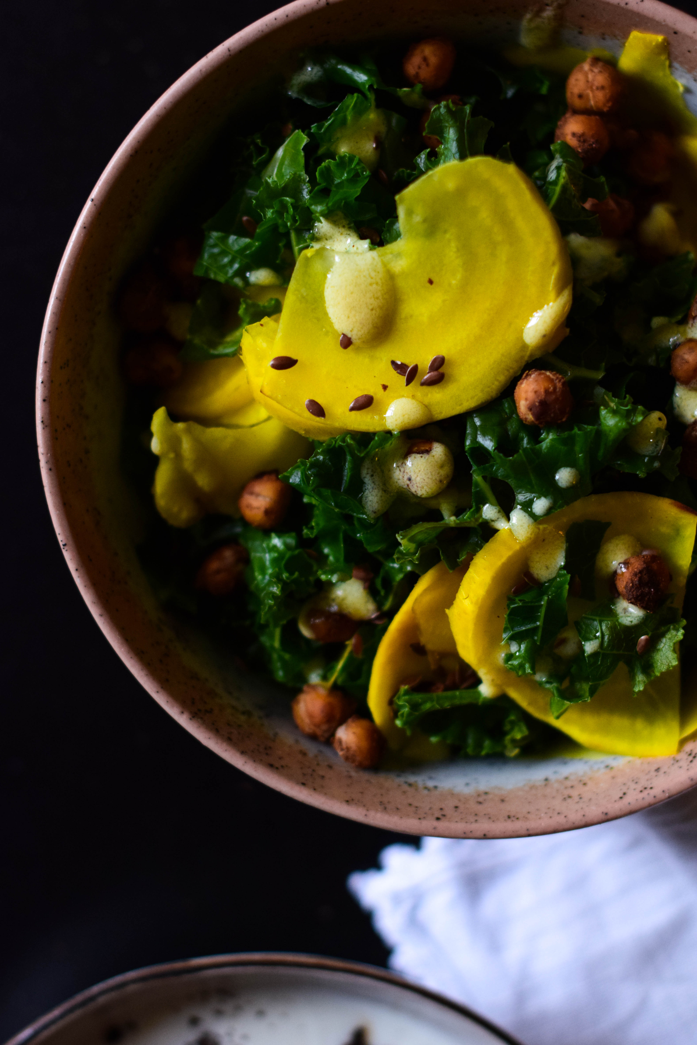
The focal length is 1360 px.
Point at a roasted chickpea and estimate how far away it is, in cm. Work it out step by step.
Position in the image: (143, 300)
Opposite edges: (139, 332), (148, 261)
Span in pixels = sqrt((148 - 139)^2 + (332 - 261)^2) = 72 px
Physical span: about 1.3 cm
Depth = focal length * physical span / span in pixels = 1360 * 1.3 / 72 = 24.6 cm
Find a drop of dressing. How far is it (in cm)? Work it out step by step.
Position in the image: (359, 296)
Opposite edges: (354, 253), (365, 344)
Span in pixels = sqrt((365 - 354)^2 + (344 - 253)^2) = 92 px
Physical span: about 1.6 cm
Depth = focal length * physical span / span in pixels = 1360 * 1.6 / 92 = 23.7 cm
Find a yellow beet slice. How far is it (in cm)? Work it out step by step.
Position in the image: (421, 306)
Opposite edges: (268, 403), (553, 221)
Span in pixels = sqrt((553 - 268)^2 + (403 - 221)^2) = 338 px
Physical span: about 5.8 cm
Depth = focal length * physical span / span in pixels = 1360 * 5.8 / 338 = 23.3 cm
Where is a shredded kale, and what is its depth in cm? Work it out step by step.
Position in the image: (557, 449)
Opposite edges: (467, 453), (670, 451)
Span in pixels = sqrt((670 - 467)^2 + (453 - 451)^2) = 203 px
Physical span: about 3.5 cm
Depth = focal length * physical span / span in pixels = 1360 * 3.5 / 203 = 23.4 cm
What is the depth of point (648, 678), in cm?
23.9
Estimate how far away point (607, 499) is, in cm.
23.7
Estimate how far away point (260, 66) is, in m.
0.243
